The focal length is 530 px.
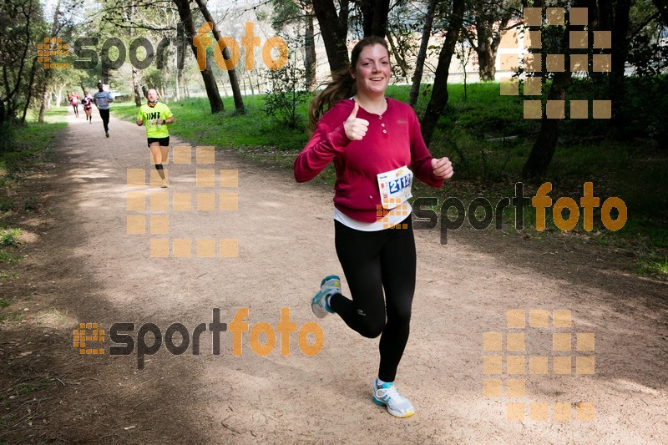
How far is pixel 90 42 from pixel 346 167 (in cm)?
5003

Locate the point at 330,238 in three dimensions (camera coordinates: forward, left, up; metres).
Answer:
(7.69, 0.05, -0.23)

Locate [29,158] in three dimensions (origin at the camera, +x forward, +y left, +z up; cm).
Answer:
(1755, 1004, 212)

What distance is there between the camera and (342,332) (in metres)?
4.91

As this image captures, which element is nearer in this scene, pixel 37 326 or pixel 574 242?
pixel 37 326

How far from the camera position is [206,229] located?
827cm

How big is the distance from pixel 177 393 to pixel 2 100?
19238mm

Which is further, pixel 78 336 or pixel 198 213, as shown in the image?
pixel 198 213

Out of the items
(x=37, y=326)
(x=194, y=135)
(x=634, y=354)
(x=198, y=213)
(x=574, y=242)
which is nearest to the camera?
(x=634, y=354)

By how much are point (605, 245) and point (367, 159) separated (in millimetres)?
5564

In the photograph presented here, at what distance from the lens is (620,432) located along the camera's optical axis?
3.34 m

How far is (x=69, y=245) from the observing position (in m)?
7.93

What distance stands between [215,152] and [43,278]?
32.8ft

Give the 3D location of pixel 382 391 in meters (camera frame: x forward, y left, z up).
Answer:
(3.65, -0.34, -1.16)

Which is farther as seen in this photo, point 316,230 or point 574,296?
point 316,230

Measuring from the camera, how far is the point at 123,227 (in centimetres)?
862

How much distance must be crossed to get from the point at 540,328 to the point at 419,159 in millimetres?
2310

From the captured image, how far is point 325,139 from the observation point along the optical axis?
3.06 meters

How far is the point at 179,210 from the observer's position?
9.38 m

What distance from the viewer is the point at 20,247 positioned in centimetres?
800

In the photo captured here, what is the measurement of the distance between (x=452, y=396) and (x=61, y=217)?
829 centimetres

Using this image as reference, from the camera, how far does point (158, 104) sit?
11094mm

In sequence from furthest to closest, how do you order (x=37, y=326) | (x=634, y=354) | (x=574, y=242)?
(x=574, y=242) → (x=37, y=326) → (x=634, y=354)
